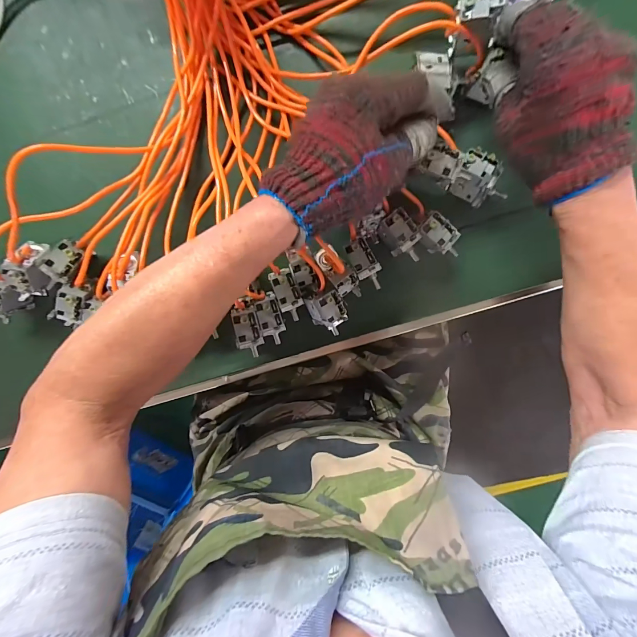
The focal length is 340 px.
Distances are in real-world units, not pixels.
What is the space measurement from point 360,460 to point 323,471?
0.100 feet

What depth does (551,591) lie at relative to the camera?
6.98 inches

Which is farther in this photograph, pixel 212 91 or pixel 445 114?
pixel 212 91

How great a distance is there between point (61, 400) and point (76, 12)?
1.318ft

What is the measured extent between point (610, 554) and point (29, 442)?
365 millimetres

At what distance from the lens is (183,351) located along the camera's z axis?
0.859ft

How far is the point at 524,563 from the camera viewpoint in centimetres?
19.2

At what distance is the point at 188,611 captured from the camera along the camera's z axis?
179 millimetres

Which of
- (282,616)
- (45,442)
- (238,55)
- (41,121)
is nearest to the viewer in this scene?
(282,616)

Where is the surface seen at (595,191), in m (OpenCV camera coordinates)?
(0.211, -0.096, 0.253)

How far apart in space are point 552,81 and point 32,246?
484 mm

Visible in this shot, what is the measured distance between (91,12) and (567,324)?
565 millimetres

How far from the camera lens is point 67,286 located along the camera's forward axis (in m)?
0.344

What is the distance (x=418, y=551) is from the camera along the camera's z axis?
7.87 inches

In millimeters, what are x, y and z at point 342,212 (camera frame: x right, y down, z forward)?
(17, -75, 238)

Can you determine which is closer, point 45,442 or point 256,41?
point 45,442

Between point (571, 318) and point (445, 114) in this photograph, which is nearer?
point (445, 114)

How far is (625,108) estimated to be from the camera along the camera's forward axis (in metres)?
0.241

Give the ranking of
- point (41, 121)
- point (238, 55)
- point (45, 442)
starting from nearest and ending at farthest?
1. point (45, 442)
2. point (238, 55)
3. point (41, 121)

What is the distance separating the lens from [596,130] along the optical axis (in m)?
0.242

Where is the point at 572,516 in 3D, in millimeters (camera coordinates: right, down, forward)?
(180, 141, 234)

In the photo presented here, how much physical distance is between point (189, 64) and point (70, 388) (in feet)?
1.050

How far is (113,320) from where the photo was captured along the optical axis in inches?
8.85
